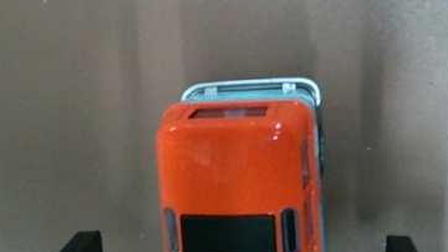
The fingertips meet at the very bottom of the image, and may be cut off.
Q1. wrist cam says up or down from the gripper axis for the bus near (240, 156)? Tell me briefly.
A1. Direction: up.

